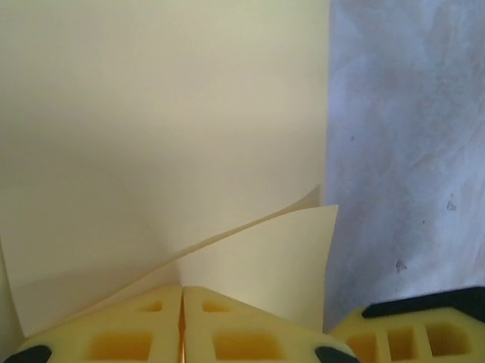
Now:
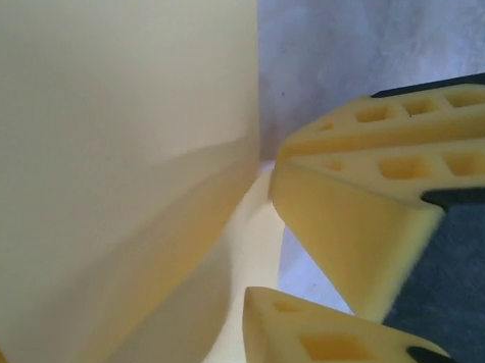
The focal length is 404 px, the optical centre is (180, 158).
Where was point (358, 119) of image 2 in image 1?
moved
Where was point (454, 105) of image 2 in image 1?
moved
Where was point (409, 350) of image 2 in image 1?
on the gripper
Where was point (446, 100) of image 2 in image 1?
moved
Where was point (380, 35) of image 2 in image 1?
[442, 65]
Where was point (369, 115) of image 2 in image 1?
moved
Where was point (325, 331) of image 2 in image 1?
on the gripper
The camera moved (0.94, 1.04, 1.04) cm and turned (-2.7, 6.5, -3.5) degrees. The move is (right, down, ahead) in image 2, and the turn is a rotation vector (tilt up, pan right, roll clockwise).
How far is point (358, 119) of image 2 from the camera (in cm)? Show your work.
Match in image 1: it moved, so can't triangulate
Depth: about 10.1 cm
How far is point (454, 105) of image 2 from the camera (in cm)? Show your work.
Match in image 1: it moved, so can't triangulate
Depth: about 9.3 cm
